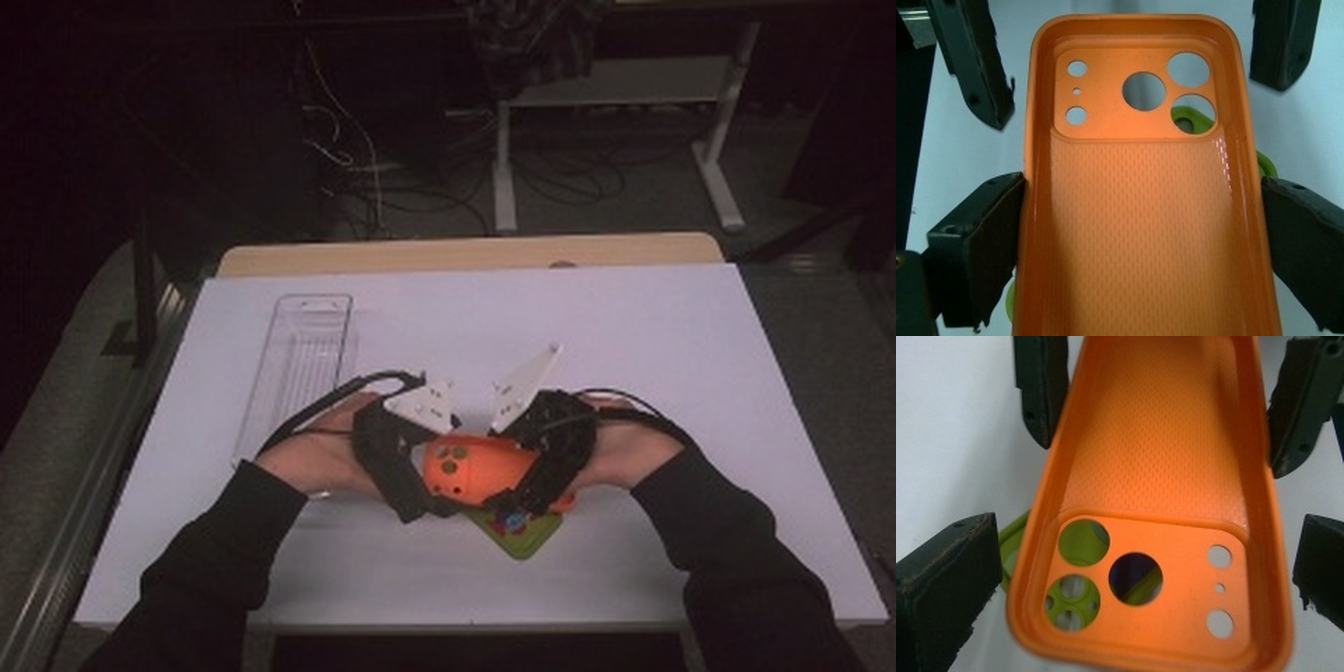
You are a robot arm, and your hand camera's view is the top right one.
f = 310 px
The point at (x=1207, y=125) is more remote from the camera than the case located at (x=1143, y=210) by 89 mm.
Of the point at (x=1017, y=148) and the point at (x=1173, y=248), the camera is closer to the point at (x=1173, y=248).
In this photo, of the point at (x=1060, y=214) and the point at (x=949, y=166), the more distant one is the point at (x=949, y=166).
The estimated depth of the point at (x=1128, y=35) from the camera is 103 mm.
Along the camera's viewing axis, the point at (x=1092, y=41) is 103 mm out.
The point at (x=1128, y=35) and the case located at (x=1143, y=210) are 59 mm apart.
